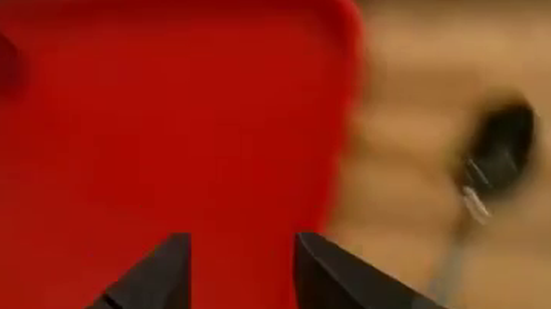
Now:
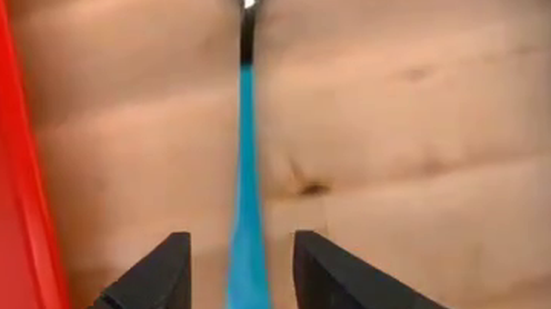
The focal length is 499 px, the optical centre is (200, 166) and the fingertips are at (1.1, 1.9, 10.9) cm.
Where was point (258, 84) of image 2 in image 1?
[461, 260]
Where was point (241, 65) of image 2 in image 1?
[454, 243]
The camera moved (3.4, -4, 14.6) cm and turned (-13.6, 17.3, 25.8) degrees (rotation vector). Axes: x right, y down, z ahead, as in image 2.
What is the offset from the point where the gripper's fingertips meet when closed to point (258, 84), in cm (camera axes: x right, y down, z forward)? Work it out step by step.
In image 1: (461, 260)
Lens distortion: small
With the camera's turn undone = (461, 260) rotated by (13.6, -17.3, -25.8) degrees = (284, 61)
Shift in x = 284 - 258 = 26 px
Pixels from centre = 284 - 200 = 84 px
Depth = (focal length * move right - pixels from centre * move ahead) / shift = (499 * 3.4 - 84 * 14.6) / 26 = (1696.6 - 1226.4) / 26 = 470.2 / 26 = 18.1 cm
Right of the camera = (x - centre x) * depth / focal length = (258 - 200) * 18.1 / 499 = 2.1 cm
Down from the camera = (y - centre y) * depth / focal length = (84 - 166) * 18.1 / 499 = -3.0 cm
Offset = (right, down, depth) - fingertips = (2.1, -3.0, 18.1) - (1.1, 1.9, 10.9) = (1.0, -4.9, 7.2) cm
Is that point where the fingertips would close? no
